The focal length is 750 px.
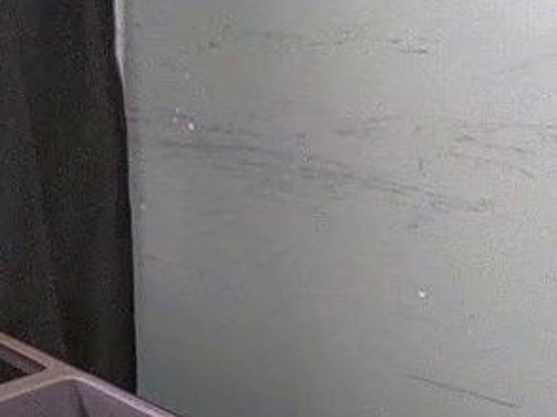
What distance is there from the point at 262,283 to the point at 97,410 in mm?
648

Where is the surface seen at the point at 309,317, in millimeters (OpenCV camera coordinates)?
(35, 126, 854)

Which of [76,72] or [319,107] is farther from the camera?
[76,72]

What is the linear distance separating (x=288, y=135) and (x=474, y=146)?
0.696 ft

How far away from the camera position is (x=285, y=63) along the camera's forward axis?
825mm

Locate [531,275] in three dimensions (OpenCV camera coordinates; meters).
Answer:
(0.231, 0.063, 0.695)

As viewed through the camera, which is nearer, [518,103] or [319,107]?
[518,103]

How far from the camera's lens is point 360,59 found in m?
0.77

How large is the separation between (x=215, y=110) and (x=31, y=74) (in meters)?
0.24

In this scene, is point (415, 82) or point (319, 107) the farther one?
point (319, 107)

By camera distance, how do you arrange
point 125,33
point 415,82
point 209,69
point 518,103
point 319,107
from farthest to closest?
1. point 125,33
2. point 209,69
3. point 319,107
4. point 415,82
5. point 518,103

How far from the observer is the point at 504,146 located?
0.69 metres

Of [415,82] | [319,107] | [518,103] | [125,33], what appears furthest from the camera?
[125,33]

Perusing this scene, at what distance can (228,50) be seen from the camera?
34.26 inches

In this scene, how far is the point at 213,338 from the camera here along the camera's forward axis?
95.4cm

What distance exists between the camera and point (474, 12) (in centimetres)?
69.3

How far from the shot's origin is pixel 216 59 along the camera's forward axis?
0.88 metres

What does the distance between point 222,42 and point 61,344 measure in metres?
0.47

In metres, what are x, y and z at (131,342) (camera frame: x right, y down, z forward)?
(-0.207, 0.189, 1.033)

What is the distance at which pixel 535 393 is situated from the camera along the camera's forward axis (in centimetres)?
70.7

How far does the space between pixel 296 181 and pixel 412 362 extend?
9.21 inches

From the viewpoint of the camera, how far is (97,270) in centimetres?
98.6

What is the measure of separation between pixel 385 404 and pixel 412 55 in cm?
36.6
